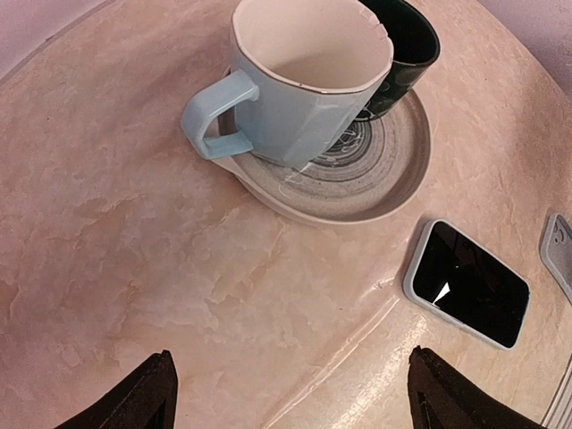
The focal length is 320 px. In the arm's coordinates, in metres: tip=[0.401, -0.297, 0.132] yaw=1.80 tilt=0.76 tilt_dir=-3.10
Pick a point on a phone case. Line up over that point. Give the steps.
Phone case: pixel (407, 281)
Where the gripper would land: (259, 337)
Error right in the image ≈ 0.117 m
Error up in the image ≈ 0.037 m
Image right, in the arm's axes = (cos(yaw), sin(yaw)) = (cos(1.80), sin(1.80)) = (-0.227, 0.974)
Image up, in the arm's axes = (-sin(yaw), cos(yaw)) = (-0.974, -0.227)
Move = error right × image right + error up × image up = 0.117 × (-0.227, 0.974) + 0.037 × (-0.974, -0.227) = (-0.063, 0.106) m
Target = tip + move = (0.401, -0.297) + (-0.063, 0.106) = (0.338, -0.191) m
Distance to move = √((-0.063)² + 0.106²) = 0.123 m
Lined up before moving (within 0.02 m)? 0.123 ≥ 0.02, so no
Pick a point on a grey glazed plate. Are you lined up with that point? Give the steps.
Grey glazed plate: pixel (372, 172)
Where the gripper would land: (259, 337)
Error right in the image ≈ 0.089 m
Error up in the image ≈ 0.126 m
Image right, in the arm's axes = (cos(yaw), sin(yaw)) = (cos(1.80), sin(1.80)) = (-0.227, 0.974)
Image up, in the arm's axes = (-sin(yaw), cos(yaw)) = (-0.974, -0.227)
Move = error right × image right + error up × image up = 0.089 × (-0.227, 0.974) + 0.126 × (-0.974, -0.227) = (-0.143, 0.058) m
Target = tip + move = (0.401, -0.297) + (-0.143, 0.058) = (0.258, -0.239) m
Distance to move = √((-0.143)² + 0.058²) = 0.154 m
Lined up (within 0.02 m)? 0.154 ≥ 0.02, so no
